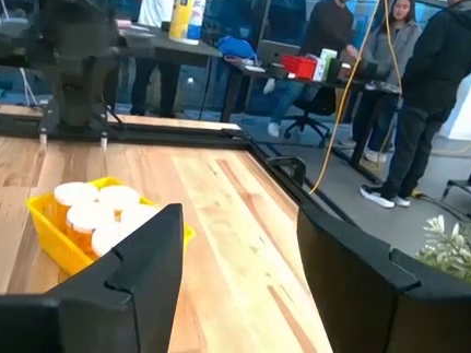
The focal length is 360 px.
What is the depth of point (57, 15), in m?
0.382
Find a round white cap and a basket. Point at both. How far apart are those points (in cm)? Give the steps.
Round white cap: at (90, 215), depth: about 34.8 cm
Basket: at (72, 260), depth: about 33.6 cm
Gap in the image plane: about 4.3 cm
Depth gap = 34.8 - 33.6 = 1.2 cm
Distance = sqrt(gap in the image plane^2 + depth gap^2) = sqrt(4.3^2 + 1.2^2) = 4.5 cm
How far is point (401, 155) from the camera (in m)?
2.590
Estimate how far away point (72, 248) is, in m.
0.324
